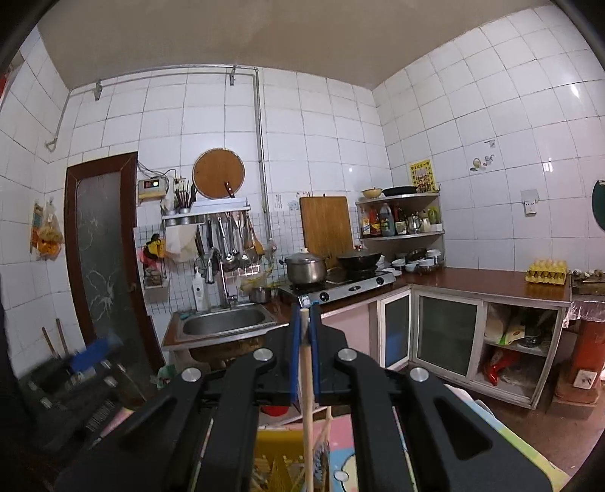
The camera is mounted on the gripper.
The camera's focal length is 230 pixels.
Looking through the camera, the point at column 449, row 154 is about 5 feet away.
